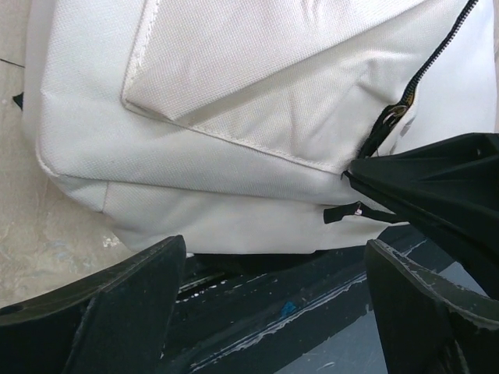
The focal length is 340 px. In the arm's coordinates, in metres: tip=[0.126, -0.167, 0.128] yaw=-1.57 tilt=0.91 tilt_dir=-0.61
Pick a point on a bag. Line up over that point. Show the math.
Bag: at (205, 104)
Spot straight below the gripper: (209, 215)
Gap right in the image ≈ -0.022 m
Gap up in the image ≈ 0.060 m
Image right, in the arm's axes = (cos(yaw), sin(yaw)) = (cos(-1.57), sin(-1.57)) = (0.001, -1.000)
Image up, in the arm's axes = (-sin(yaw), cos(yaw)) = (1.000, 0.001)
Move = gap right · image right + gap up · image up = -0.022 · (0.001, -1.000) + 0.060 · (1.000, 0.001) = (0.060, 0.022) m
Target = tip + move = (0.126, -0.167) + (0.060, 0.022) = (0.186, -0.145) m
Length of the move = √(0.060² + 0.022²) = 0.064 m
Lined up to begin with (within 0.02 m)? 0.064 ≥ 0.02, so no
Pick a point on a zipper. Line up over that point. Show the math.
Zipper: at (395, 111)
Spot straight below the gripper: (209, 215)
Gap right in the image ≈ 0.095 m
Gap up in the image ≈ 0.064 m
Image right, in the arm's axes = (cos(yaw), sin(yaw)) = (cos(-1.57), sin(-1.57)) = (0.001, -1.000)
Image up, in the arm's axes = (-sin(yaw), cos(yaw)) = (1.000, 0.001)
Move = gap right · image right + gap up · image up = 0.095 · (0.001, -1.000) + 0.064 · (1.000, 0.001) = (0.064, -0.095) m
Target = tip + move = (0.126, -0.167) + (0.064, -0.095) = (0.190, -0.262) m
Length of the move = √(0.064² + (-0.095)²) = 0.115 m
Lined up to begin with (within 0.02 m)? 0.115 ≥ 0.02, so no
